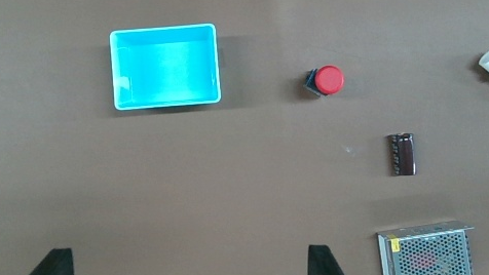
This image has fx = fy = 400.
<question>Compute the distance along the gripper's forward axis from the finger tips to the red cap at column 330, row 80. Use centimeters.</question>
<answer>38</answer>
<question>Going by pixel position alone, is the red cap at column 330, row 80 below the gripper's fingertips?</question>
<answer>no</answer>
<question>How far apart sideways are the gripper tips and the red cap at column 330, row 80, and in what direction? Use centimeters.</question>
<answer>right 16</answer>
